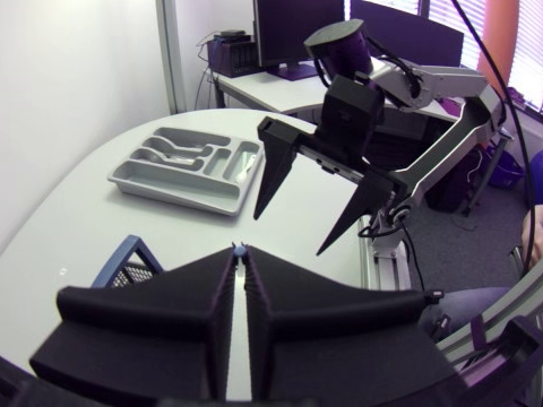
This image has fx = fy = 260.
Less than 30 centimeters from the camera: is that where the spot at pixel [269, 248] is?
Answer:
No.
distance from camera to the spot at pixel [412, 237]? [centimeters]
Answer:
144.1 centimeters.
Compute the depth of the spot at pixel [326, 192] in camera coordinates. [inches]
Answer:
25.3 inches.
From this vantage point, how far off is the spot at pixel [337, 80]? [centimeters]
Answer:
19.5 centimeters.
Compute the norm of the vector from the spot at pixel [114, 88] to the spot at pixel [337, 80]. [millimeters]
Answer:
984 millimeters.
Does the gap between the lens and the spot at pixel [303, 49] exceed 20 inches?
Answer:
Yes.
